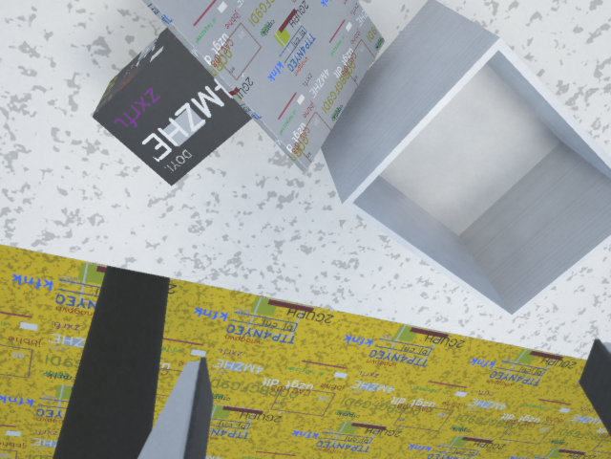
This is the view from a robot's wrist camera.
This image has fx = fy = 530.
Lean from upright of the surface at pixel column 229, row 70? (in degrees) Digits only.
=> 45
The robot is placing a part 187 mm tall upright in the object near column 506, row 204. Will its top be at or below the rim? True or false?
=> False
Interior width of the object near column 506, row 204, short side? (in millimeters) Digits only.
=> 93
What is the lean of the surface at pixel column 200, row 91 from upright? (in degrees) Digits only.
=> 90
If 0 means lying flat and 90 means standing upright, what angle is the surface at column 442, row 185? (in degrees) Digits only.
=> 0
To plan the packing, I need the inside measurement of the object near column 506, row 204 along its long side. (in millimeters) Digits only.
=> 134
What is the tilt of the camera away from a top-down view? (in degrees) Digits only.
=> 34
